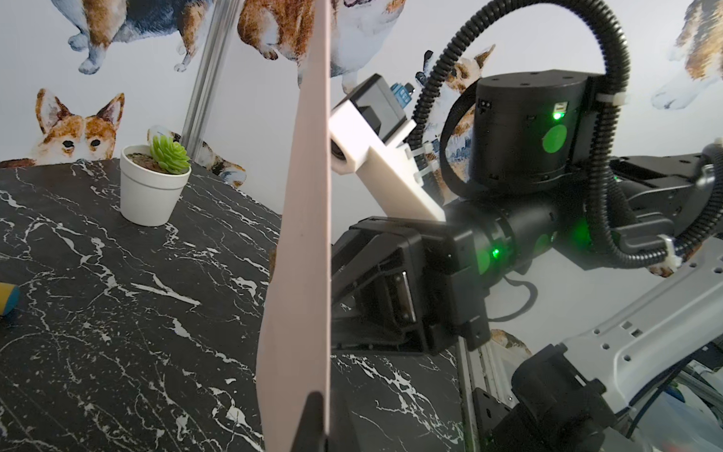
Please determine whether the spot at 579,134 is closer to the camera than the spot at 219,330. yes
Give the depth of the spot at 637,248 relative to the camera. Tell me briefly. Around 0.215 metres.
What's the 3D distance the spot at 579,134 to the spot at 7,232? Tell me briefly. Just about 0.525 metres.
